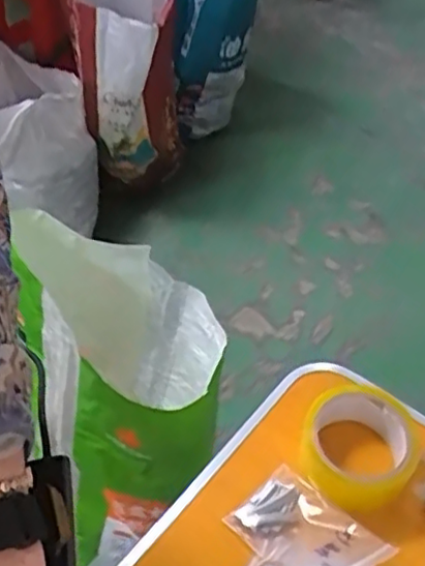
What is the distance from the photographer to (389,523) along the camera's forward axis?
586 millimetres

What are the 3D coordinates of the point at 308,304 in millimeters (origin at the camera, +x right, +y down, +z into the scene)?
(233, 52, 1647)

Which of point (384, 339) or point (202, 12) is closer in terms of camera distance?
point (384, 339)

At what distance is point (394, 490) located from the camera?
59.4cm

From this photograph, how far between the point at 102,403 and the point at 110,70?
2.931ft

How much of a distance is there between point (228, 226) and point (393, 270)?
423mm

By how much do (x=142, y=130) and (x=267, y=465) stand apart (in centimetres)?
111.8

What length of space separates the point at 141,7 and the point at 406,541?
1.326m

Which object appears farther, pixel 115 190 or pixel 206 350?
pixel 115 190

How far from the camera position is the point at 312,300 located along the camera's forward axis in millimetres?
1642

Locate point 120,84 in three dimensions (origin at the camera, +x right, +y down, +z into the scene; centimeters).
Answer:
(-20.3, -43.9, 147.0)

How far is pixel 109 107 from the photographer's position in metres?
1.513

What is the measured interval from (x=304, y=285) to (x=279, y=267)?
3.11 inches

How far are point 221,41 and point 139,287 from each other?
1.049 metres

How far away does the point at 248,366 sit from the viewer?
1.525 metres

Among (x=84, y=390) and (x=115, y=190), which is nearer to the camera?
(x=84, y=390)

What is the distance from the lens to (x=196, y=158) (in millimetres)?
1917

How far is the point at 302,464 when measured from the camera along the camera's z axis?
608mm

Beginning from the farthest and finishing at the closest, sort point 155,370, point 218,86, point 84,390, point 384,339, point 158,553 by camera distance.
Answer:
1. point 218,86
2. point 384,339
3. point 155,370
4. point 84,390
5. point 158,553

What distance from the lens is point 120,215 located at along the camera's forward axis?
6.089 feet

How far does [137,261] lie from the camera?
2.880ft

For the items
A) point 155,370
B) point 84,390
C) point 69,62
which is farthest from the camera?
point 69,62

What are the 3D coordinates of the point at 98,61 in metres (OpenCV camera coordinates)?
(-0.246, -0.479, 1.437)
